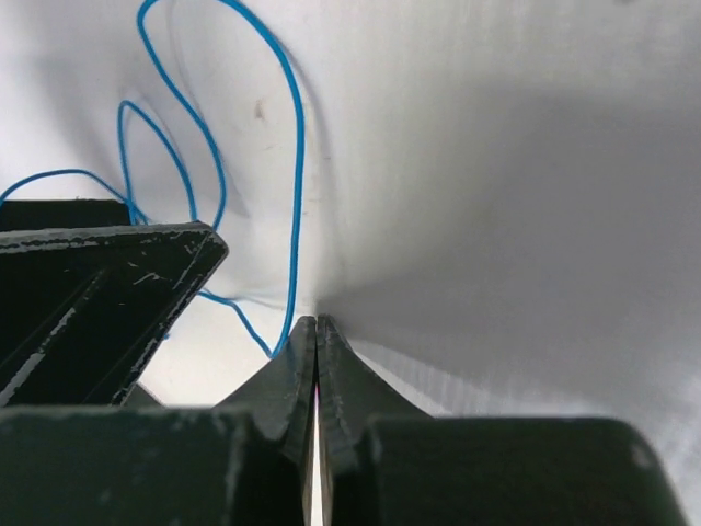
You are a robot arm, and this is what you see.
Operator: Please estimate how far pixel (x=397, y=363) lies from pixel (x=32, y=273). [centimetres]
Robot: About 9.7 cm
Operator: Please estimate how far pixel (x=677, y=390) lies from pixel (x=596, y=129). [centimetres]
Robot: About 5.0 cm
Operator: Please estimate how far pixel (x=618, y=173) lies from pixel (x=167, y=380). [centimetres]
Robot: About 28.9 cm
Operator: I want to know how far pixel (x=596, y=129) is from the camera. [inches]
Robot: About 3.0 in
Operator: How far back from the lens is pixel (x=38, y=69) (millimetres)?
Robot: About 206 mm
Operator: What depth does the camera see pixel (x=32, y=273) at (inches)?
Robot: About 4.2 in
